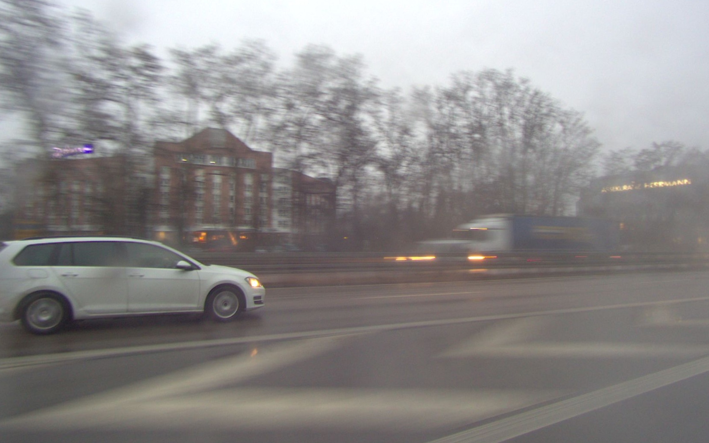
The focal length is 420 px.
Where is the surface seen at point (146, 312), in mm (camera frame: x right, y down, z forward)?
(-3360, 1413, 6683)

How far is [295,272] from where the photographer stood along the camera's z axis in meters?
15.0

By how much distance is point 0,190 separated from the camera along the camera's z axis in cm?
2761

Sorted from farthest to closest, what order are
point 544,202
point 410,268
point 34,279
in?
point 544,202 > point 410,268 > point 34,279

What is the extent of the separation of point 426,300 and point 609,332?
456 centimetres

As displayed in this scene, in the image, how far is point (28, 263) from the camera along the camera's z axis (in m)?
6.05

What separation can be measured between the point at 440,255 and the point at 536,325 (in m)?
10.8

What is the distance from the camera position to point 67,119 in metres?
27.5

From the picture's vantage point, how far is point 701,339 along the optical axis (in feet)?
21.3

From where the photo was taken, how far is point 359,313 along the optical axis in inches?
337

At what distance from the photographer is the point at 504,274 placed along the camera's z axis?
1944cm

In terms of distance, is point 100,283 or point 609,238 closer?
point 100,283

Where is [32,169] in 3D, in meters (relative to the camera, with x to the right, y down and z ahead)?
(-21.08, -3.27, 26.89)

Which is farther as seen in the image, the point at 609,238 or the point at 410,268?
the point at 609,238

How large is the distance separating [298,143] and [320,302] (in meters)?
32.8

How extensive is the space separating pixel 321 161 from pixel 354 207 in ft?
17.8

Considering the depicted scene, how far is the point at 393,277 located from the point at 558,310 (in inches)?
358

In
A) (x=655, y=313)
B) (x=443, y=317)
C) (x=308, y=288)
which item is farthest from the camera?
(x=308, y=288)

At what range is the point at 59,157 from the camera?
1083 inches

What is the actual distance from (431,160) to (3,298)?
4424cm

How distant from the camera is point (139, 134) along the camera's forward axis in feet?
98.2

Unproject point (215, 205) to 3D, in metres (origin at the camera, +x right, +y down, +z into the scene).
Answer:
(-11.06, -1.23, 33.14)

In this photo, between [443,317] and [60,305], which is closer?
[60,305]
